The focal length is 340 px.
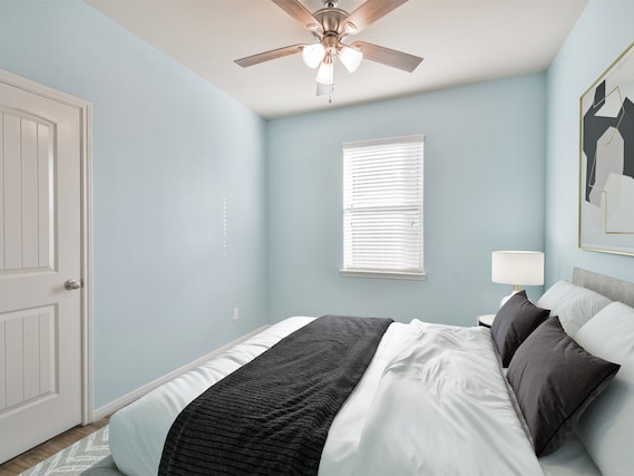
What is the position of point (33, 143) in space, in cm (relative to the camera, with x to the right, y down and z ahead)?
(-160, -54, 192)

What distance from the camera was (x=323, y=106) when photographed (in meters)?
3.83

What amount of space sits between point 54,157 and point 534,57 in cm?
361

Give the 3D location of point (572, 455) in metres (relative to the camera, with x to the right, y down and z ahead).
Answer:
(0.78, 0.66, 1.04)

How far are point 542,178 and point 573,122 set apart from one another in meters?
0.83

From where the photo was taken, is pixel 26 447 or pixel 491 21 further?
pixel 491 21

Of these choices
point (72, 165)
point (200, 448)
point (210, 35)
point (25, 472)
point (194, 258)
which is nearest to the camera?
point (200, 448)

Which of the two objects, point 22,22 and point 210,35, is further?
point 210,35

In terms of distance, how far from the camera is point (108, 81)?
7.70 feet

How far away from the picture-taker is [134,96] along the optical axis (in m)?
2.53

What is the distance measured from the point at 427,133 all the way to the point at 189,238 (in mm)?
2563

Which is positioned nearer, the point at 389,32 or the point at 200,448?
the point at 200,448

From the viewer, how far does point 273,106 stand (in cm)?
384

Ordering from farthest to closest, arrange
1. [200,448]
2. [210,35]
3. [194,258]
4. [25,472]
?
[194,258]
[210,35]
[25,472]
[200,448]

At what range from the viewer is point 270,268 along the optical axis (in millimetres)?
4290

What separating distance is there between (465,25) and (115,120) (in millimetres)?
2536

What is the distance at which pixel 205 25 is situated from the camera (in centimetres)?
237

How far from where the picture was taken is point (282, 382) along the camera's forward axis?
1.43 metres

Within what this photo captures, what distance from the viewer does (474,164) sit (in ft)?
11.0

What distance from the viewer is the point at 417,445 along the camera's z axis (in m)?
1.01

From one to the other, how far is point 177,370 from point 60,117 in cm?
210

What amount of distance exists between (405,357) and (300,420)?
25.2 inches

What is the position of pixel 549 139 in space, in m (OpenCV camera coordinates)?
(2.04, -0.86, 2.99)
